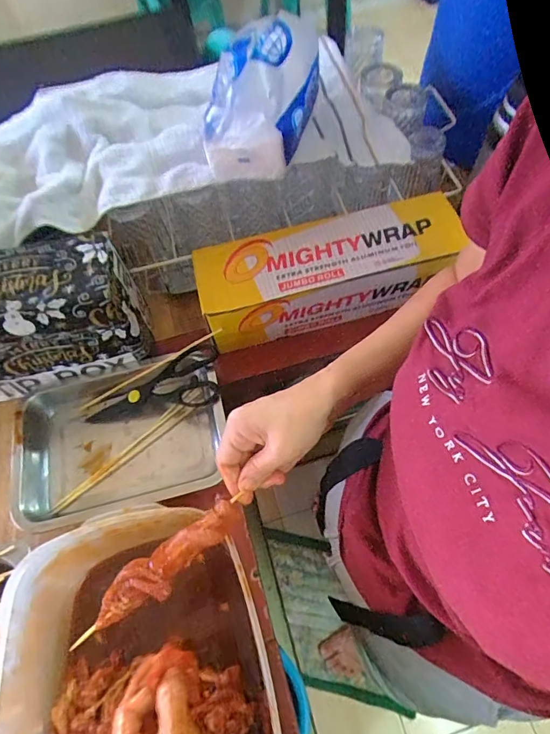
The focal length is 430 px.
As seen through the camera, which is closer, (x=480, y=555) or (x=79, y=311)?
(x=480, y=555)

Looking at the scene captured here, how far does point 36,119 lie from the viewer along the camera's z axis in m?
0.61

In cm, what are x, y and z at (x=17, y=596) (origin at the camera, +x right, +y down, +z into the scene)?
(-22.6, 20.1, 38.0)

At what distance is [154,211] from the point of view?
53.5 cm

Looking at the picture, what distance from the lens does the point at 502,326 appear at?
246 mm

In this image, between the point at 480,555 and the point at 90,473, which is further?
the point at 90,473

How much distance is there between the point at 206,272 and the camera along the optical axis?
1.789 ft

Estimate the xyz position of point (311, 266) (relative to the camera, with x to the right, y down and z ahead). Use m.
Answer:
(0.046, -0.129, 0.550)

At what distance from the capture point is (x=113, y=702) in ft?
1.33

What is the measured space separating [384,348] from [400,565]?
0.18 m

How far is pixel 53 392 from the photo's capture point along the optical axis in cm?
56.7

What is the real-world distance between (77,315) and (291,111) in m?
0.34

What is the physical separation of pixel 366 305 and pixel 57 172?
1.479 ft

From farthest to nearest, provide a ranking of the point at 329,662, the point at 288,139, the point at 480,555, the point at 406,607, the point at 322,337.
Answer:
the point at 329,662 > the point at 322,337 > the point at 288,139 > the point at 406,607 > the point at 480,555

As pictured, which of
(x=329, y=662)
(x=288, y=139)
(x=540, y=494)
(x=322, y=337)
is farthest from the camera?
(x=329, y=662)

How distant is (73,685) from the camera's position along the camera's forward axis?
0.42 meters

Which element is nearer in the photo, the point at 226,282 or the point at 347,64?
the point at 226,282

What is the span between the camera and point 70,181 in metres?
0.56

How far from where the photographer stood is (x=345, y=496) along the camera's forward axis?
43.4cm

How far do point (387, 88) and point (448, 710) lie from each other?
83.2 cm

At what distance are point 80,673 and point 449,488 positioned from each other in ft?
1.36

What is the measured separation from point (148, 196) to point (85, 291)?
0.15 m

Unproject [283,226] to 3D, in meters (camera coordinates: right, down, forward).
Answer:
(0.011, -0.196, 0.593)
